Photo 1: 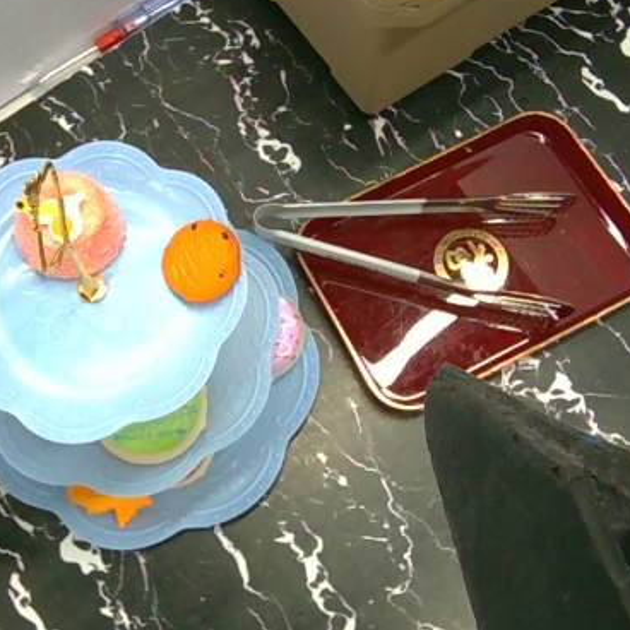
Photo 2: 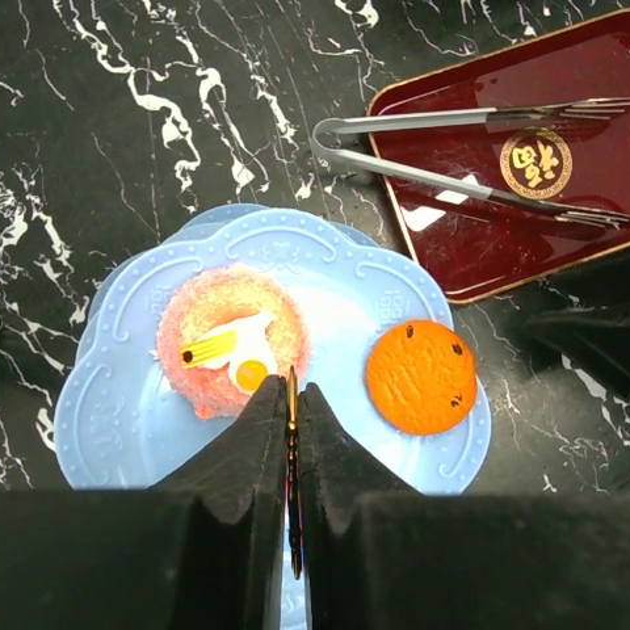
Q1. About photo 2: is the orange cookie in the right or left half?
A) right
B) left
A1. A)

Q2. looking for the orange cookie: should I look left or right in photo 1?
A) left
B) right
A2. A)

